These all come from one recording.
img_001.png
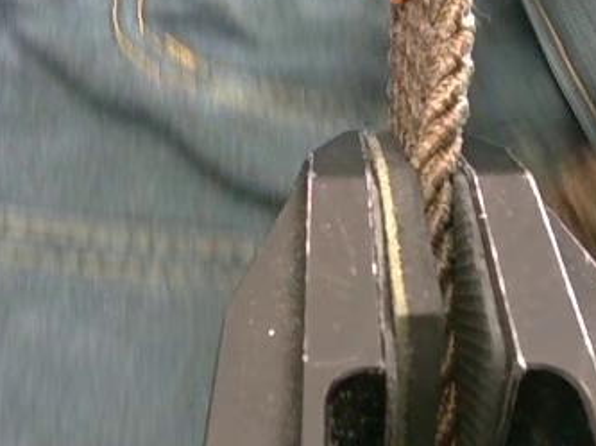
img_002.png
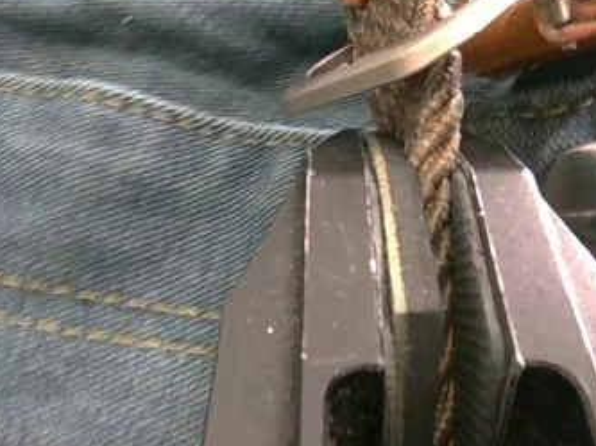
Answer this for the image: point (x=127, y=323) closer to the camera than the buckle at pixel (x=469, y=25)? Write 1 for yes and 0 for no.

0

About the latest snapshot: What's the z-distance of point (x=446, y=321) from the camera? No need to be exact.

7 centimeters

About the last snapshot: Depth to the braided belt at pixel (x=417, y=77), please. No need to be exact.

8 centimeters

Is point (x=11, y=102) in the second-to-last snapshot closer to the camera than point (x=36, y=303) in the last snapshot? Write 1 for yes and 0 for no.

0

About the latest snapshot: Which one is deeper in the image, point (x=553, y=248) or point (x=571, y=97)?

Point (x=571, y=97)

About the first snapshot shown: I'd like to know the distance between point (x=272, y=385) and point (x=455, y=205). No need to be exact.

3 centimeters

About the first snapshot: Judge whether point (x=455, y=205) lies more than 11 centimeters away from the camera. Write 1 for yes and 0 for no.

0

